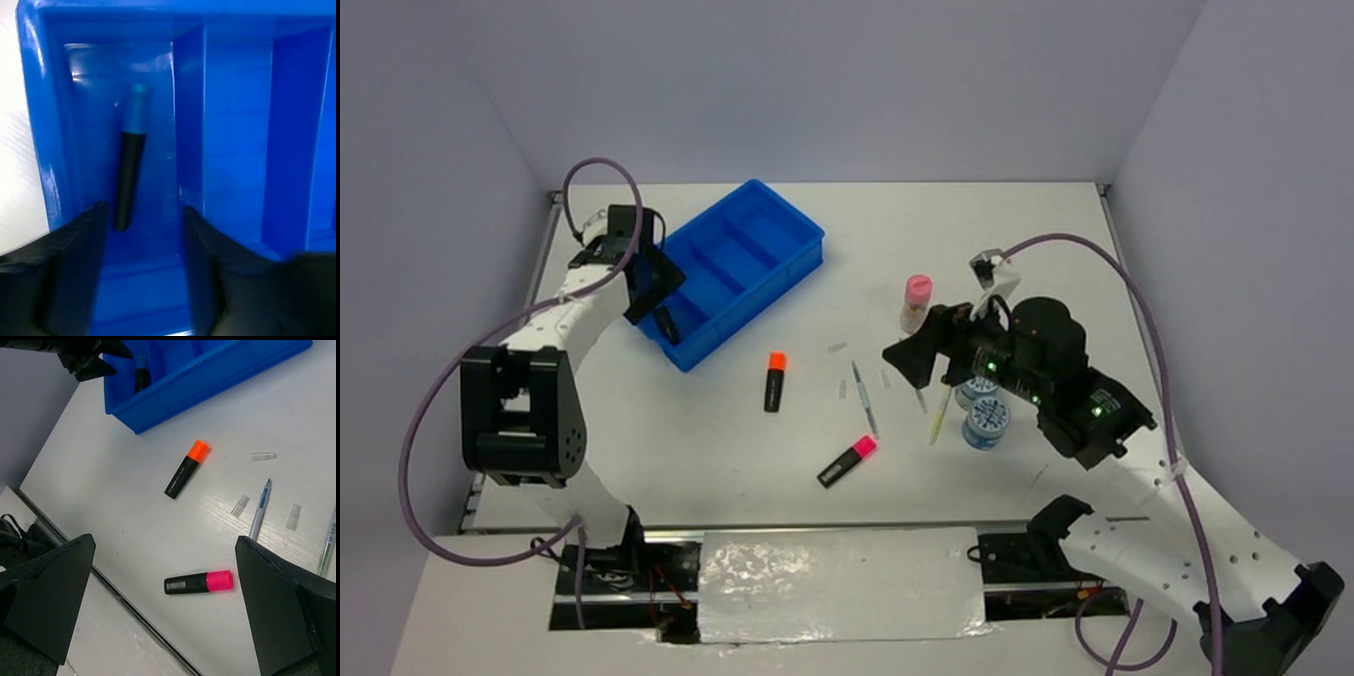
From the hand's current position, the blue-capped highlighter at (128, 171) is to the left.
Straight-line range from the fingertips to the blue tray at (38, 110): seven centimetres.
The axial distance from the jaws to the blue-capped highlighter at (128, 171) is five centimetres.
